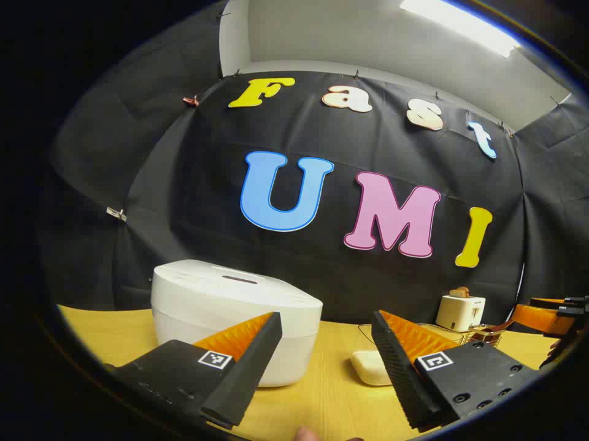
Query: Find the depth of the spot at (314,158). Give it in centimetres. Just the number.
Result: 66.9
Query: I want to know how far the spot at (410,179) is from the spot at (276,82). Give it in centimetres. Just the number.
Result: 81.5
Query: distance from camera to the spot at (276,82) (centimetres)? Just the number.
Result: 74.6
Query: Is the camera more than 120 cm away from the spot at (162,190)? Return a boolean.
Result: false
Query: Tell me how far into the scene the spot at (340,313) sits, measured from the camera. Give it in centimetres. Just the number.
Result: 62.4
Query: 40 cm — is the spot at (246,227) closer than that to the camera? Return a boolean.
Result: false
